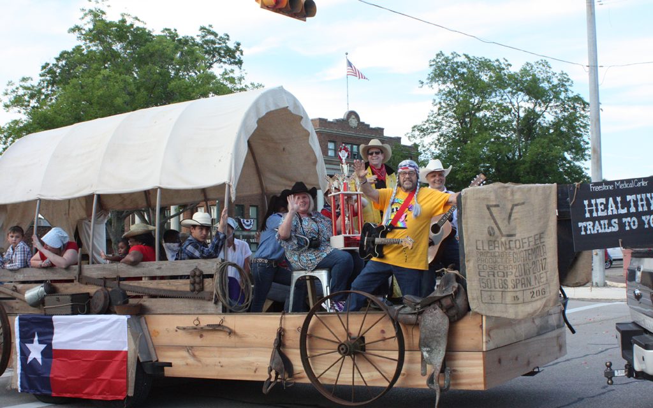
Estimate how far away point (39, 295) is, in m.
7.387
